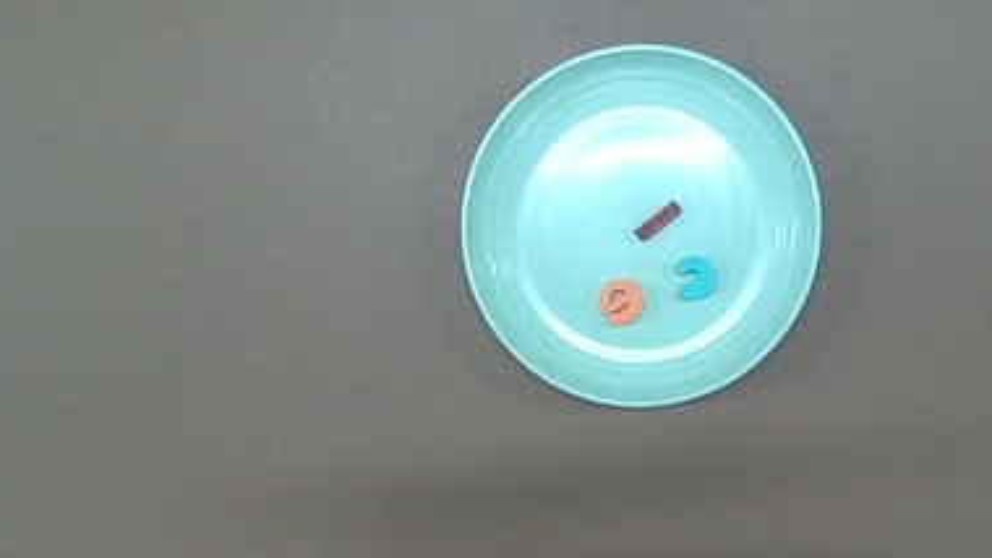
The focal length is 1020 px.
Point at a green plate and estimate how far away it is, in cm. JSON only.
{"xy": [625, 136], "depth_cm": 56.6}
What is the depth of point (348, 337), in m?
0.594
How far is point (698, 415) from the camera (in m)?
0.595
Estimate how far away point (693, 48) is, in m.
0.566
